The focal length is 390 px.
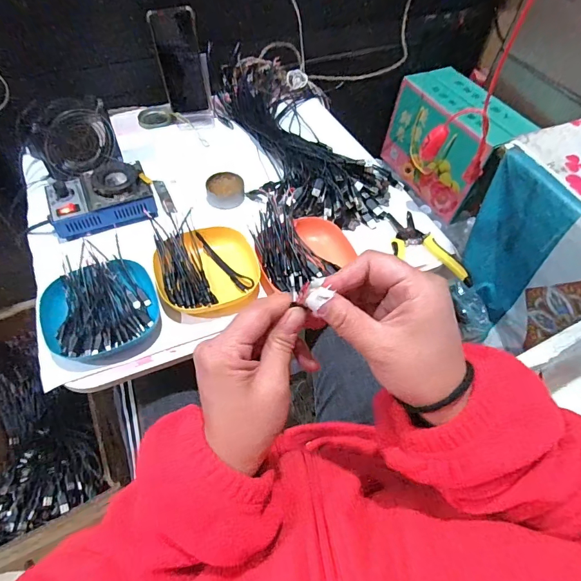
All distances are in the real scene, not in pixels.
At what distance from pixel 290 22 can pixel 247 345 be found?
79.0cm

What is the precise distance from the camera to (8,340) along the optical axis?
81.5cm

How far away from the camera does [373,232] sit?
62.3cm

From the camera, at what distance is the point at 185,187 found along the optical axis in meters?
0.668

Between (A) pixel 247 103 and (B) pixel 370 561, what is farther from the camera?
(A) pixel 247 103

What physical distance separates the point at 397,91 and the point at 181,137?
24.35 inches

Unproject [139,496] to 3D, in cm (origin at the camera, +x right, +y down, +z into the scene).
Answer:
(-10.4, 14.2, 25.8)

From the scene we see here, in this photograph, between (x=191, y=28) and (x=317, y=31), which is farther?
(x=317, y=31)

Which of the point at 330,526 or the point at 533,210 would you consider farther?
the point at 533,210

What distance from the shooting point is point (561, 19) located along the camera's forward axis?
2.641ft

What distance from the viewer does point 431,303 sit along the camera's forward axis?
23.8 centimetres

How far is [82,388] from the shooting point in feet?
1.488

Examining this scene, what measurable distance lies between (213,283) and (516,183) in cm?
59.3

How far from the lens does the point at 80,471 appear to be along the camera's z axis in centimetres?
67.3

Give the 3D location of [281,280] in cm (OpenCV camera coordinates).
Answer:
(-1.2, -1.3, 52.8)

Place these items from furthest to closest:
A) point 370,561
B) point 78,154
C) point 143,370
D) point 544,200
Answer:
point 544,200 > point 78,154 > point 143,370 > point 370,561

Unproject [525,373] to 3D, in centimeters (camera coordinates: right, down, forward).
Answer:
(16.5, 5.9, 27.6)

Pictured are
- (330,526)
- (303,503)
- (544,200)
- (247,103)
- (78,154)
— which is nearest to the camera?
(330,526)

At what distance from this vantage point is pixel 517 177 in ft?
2.401

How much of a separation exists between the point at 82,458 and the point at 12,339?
1.079ft

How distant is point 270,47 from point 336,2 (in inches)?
8.90

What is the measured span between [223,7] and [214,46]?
6.6cm

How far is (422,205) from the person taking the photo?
3.629ft
